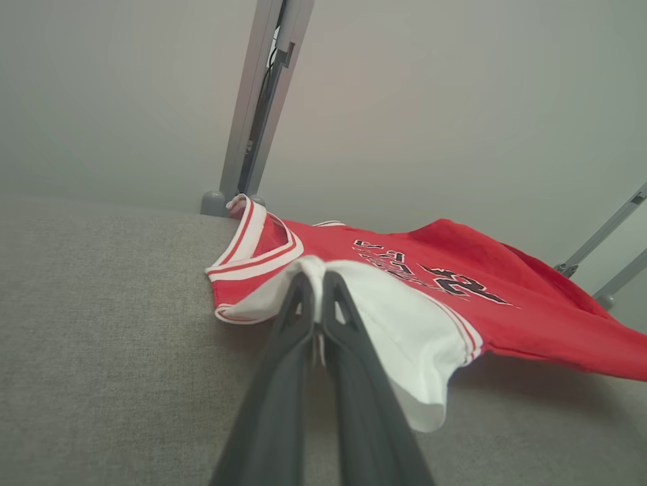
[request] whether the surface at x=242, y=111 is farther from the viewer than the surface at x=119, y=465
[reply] yes
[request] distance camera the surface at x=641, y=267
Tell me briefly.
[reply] Maybe 814 millimetres.
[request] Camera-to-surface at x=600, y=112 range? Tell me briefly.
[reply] Roughly 669 millimetres from the viewpoint.
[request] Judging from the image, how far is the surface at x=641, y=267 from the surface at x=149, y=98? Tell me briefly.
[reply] Roughly 1148 millimetres in a straight line.
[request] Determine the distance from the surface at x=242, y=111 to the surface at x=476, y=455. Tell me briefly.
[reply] Around 515 millimetres.
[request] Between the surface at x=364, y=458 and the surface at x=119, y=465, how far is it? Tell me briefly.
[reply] It's about 141 millimetres.
